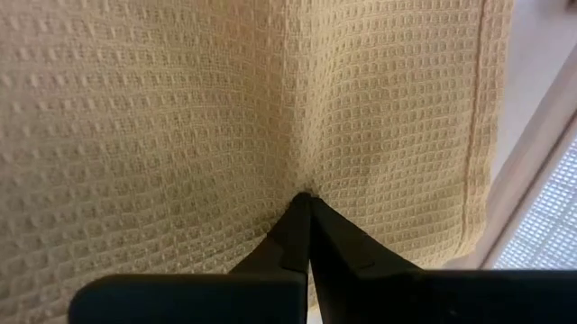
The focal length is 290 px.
Looking through the camera, the surface at (314, 147) is about eleven centimetres away.
The z-distance from the camera to the surface at (444, 34) is twelve centimetres.
The surface at (424, 185) has a depth from the camera of thirteen centimetres.
Of the surface at (346, 58) and the surface at (66, 291), the shallower in depth is the surface at (66, 291).
